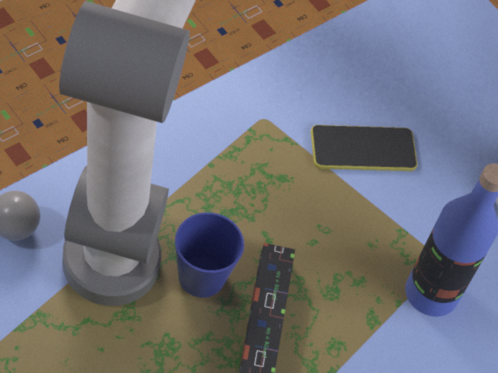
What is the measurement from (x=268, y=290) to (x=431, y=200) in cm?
30.9

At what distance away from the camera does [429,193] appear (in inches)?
78.60

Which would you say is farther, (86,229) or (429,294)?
(429,294)

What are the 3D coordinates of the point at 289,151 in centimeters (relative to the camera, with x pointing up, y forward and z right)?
(5.1, 200.2, 5.9)

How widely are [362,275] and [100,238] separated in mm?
394

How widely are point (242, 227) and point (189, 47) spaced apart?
140.2 cm

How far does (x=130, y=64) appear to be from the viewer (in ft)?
4.447

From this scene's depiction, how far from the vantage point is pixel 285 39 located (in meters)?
3.317

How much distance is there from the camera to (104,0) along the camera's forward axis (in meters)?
3.302

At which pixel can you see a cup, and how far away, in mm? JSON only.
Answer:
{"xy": [207, 252], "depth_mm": 1873}

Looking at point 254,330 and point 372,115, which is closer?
point 254,330

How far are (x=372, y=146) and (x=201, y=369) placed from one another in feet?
1.447

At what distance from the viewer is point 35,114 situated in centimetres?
309.8

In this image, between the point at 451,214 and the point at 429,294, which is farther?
the point at 429,294

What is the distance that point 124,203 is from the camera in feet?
5.352

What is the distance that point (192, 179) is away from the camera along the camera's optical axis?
1952 millimetres

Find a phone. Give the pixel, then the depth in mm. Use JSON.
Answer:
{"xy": [363, 148], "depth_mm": 2013}

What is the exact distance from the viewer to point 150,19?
1.405 m

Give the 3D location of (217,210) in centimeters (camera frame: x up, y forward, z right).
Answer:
(-3.4, 193.0, -4.4)
